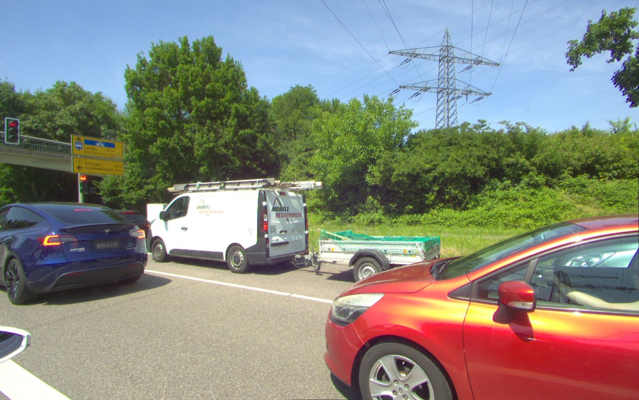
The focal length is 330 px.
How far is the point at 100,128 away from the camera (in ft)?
114

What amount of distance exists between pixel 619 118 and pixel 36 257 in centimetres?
2734

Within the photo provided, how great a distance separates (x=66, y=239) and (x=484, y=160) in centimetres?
1871

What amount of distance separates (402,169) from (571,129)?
1266 cm

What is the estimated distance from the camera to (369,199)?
19629 millimetres

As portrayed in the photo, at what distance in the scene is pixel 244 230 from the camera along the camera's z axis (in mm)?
7553

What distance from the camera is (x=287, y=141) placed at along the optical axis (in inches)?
1315

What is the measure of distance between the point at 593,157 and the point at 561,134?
4.43 m

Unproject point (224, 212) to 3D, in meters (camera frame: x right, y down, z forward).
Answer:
(-2.31, 0.15, 7.92)

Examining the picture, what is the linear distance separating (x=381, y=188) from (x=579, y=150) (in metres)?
10.9

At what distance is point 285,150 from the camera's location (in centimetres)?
3171

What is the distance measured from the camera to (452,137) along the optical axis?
1911 cm

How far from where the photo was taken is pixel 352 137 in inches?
727

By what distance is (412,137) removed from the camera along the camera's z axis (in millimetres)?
20139

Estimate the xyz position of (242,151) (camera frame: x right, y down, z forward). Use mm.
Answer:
(-5586, -3793, 23674)

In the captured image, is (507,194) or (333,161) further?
(333,161)

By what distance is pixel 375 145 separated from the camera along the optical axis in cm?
1907

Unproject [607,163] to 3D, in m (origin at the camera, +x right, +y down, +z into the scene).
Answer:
(14.96, -2.11, 16.98)

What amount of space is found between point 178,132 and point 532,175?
2231cm

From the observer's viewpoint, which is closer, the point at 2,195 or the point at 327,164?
the point at 327,164

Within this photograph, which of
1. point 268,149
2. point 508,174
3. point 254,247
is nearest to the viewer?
point 254,247

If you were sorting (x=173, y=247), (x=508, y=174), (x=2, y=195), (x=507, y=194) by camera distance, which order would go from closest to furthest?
(x=173, y=247)
(x=507, y=194)
(x=508, y=174)
(x=2, y=195)
